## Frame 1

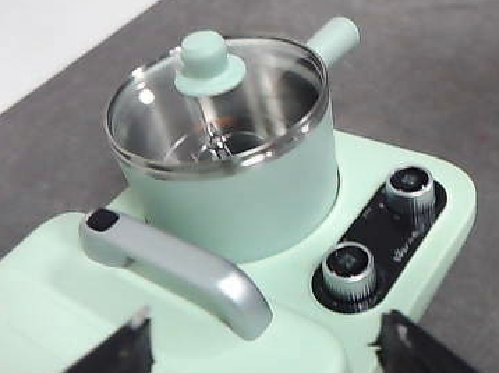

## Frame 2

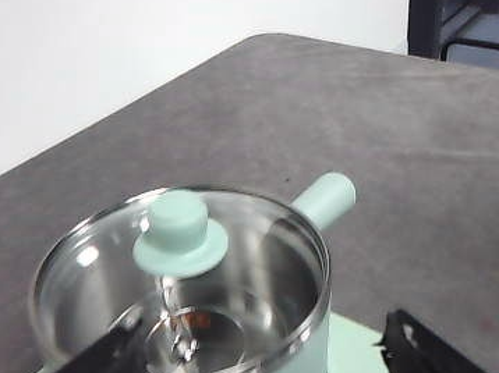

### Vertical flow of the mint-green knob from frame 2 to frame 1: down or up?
up

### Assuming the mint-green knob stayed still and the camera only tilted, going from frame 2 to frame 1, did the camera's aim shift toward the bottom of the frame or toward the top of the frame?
toward the bottom of the frame

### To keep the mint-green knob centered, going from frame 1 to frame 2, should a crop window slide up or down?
down

